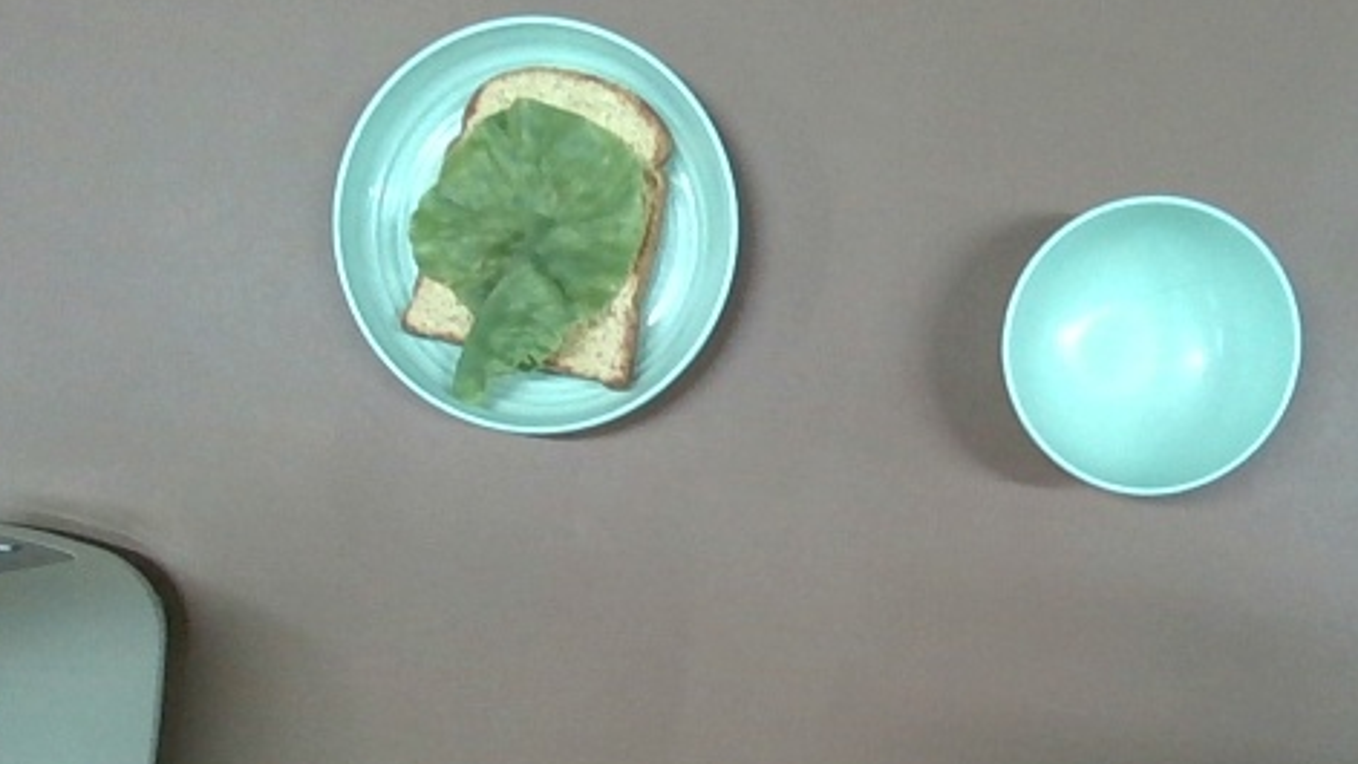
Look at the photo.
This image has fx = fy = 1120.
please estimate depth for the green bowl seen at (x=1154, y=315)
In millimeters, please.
545 millimeters

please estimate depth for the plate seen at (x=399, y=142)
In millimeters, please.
550 millimeters

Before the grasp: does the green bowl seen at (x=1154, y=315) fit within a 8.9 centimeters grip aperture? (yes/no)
No

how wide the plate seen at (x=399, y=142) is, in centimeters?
19.7 centimeters

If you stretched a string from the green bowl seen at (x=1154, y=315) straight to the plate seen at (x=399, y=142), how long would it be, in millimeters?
382 millimeters

